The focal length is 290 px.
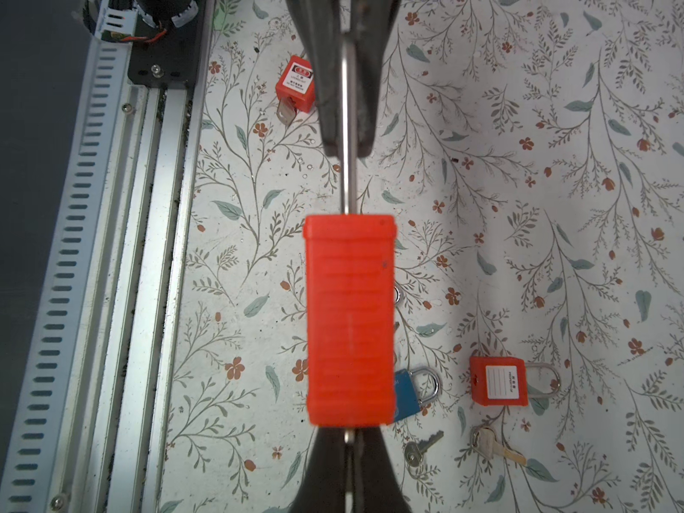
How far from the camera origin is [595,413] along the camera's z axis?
28.5 centimetres

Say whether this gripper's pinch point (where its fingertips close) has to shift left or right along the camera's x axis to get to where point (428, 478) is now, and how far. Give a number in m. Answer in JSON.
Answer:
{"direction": "right", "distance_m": 0.079}

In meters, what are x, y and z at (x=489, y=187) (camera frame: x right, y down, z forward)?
(0.169, -0.074, 0.322)

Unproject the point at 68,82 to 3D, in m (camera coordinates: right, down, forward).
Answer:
(-0.305, -0.182, 0.325)

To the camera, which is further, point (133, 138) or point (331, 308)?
point (133, 138)

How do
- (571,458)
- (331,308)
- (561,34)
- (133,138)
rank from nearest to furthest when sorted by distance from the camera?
(331,308) < (571,458) < (133,138) < (561,34)

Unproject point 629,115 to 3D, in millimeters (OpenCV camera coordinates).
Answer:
(363, -167, 345)

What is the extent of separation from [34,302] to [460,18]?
563mm

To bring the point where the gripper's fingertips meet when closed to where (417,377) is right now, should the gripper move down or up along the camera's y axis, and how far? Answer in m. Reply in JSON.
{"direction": "down", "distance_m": 0.063}

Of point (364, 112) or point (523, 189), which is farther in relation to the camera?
point (523, 189)

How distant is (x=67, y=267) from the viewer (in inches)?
11.47

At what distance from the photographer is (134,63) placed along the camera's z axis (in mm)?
322

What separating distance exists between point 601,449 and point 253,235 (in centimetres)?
40.0

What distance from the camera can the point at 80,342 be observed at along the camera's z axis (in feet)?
0.920

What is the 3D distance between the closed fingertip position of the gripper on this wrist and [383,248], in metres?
0.060

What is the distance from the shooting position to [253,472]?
0.881ft

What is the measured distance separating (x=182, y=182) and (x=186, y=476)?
0.866 feet

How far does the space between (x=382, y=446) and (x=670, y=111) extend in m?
0.539

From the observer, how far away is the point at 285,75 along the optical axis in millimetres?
315

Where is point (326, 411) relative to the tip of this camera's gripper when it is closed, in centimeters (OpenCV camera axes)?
(-0.5, -1.5, -2.9)

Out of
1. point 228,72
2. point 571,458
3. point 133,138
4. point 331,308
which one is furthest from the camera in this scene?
point 228,72

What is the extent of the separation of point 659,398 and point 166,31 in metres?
0.647

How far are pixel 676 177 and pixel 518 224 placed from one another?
0.215 metres

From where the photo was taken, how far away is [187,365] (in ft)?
0.925

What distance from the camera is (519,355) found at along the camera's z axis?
29.3cm

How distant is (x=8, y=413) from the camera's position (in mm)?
270

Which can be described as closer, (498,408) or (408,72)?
(498,408)
